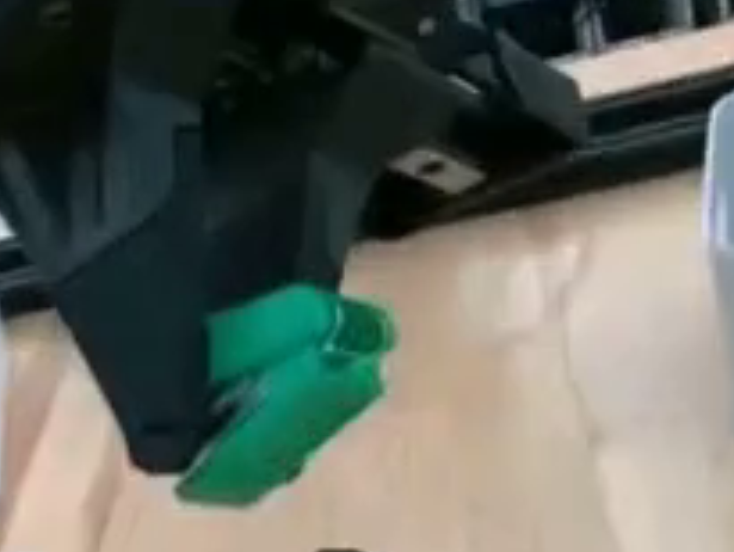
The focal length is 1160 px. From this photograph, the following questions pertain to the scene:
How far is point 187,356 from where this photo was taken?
6.91 inches

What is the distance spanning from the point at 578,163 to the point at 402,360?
0.519 ft

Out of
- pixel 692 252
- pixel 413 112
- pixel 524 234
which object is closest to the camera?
pixel 413 112

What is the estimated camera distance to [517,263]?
58.8cm

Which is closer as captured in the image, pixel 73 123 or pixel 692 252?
pixel 73 123

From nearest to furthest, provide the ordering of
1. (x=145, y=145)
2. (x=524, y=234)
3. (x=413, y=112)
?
(x=145, y=145), (x=413, y=112), (x=524, y=234)

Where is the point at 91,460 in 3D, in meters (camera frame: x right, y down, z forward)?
(-0.122, 0.082, 0.506)

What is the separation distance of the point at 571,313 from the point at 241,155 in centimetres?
33.8

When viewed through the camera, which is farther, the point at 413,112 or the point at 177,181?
the point at 413,112

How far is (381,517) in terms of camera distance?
43.7 centimetres

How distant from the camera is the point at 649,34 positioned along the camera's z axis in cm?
229.7

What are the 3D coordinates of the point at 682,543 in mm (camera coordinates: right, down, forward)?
(97, 86, 401)

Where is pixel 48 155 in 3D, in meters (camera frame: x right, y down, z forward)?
(-0.053, -0.021, 0.193)

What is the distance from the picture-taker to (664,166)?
24.87 inches

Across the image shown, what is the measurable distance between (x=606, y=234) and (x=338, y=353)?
44.2 centimetres

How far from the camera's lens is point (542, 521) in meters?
0.421

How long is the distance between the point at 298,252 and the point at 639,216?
1.389 ft

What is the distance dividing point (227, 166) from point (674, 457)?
269mm

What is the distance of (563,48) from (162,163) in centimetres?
219.5

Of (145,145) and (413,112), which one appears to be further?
(413,112)

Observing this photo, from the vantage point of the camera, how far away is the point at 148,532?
0.454 metres

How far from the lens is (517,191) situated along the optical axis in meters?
0.631

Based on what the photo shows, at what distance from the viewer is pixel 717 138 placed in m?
0.466
